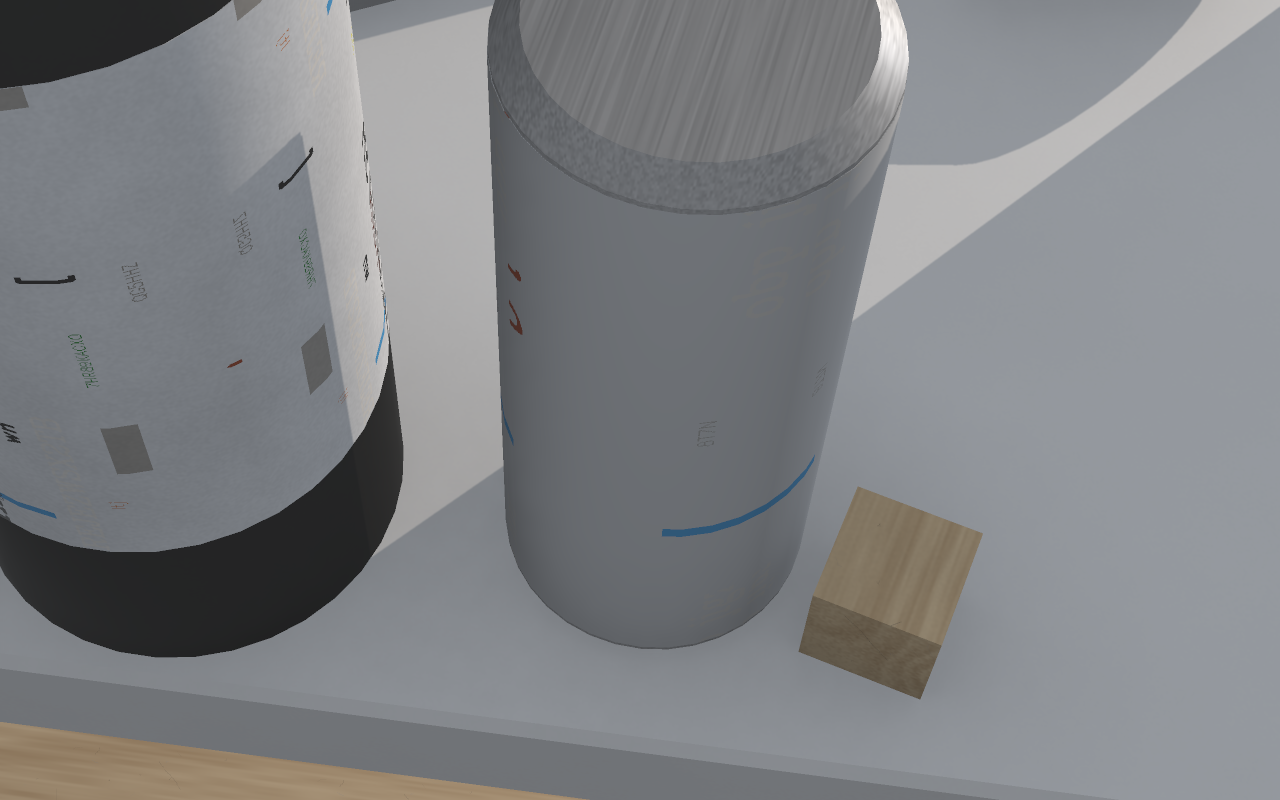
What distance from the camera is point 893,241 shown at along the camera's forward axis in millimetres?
399

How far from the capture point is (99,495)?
297mm

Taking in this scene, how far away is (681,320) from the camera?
0.260m

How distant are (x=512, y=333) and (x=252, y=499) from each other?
0.053m

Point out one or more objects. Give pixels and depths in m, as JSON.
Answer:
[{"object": "can", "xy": [677, 289], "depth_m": 0.254}]

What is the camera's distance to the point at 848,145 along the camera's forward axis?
9.59 inches

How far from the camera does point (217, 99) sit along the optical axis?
9.32 inches

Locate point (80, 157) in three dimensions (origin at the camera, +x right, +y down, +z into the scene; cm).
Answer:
(-6.4, -2.8, 23.2)

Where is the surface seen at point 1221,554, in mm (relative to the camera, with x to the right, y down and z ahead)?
(105, 28, 365)

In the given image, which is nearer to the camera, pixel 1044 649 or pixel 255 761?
pixel 1044 649

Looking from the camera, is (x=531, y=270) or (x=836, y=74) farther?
(x=531, y=270)

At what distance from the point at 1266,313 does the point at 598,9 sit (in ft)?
0.638

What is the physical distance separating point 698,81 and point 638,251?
0.022 m

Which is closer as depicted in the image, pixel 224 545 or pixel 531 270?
pixel 531 270

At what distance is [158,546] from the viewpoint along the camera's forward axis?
0.312 metres

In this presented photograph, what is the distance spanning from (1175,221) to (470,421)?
148 mm

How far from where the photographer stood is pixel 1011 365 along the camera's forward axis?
38.5 cm

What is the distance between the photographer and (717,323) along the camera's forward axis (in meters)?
0.261
